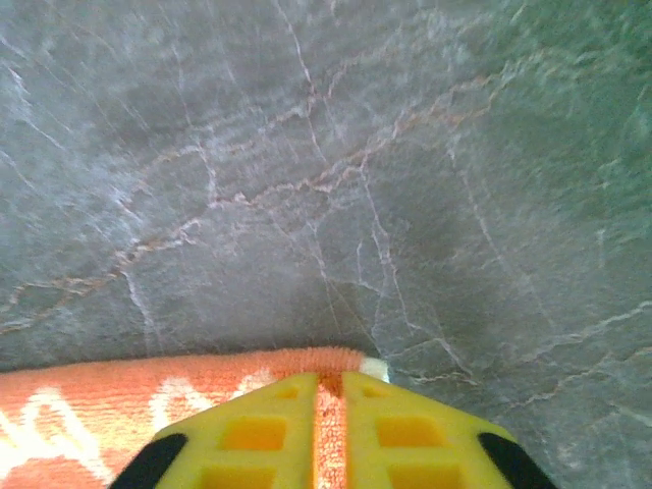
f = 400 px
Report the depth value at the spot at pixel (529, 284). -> That's 0.094 meters.
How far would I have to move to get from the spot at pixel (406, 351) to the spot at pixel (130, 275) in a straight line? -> I get 0.078 meters.
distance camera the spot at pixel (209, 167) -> Maybe 0.103 meters.
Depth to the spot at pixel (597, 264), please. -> About 0.091 meters from the camera.
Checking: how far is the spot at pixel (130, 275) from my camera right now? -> Roughly 0.110 meters from the viewpoint.
